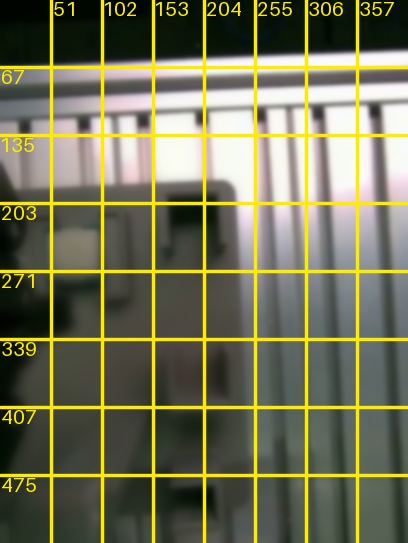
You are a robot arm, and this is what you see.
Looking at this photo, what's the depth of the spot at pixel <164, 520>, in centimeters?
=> 26.6 cm
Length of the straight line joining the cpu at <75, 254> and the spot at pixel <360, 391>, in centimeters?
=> 20.9 cm
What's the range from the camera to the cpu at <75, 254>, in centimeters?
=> 25.3 cm
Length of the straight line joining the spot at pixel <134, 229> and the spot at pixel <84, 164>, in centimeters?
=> 5.8 cm
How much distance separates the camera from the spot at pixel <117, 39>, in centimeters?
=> 115.8 cm
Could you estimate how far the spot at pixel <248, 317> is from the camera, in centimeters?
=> 27.2 cm
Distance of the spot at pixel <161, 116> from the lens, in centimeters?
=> 27.9 cm
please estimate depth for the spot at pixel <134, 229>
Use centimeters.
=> 26.8 cm
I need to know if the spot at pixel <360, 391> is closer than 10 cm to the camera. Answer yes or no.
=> No
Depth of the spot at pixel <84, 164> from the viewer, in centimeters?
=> 27.8 cm
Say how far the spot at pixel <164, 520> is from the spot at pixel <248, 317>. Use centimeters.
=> 15.0 cm
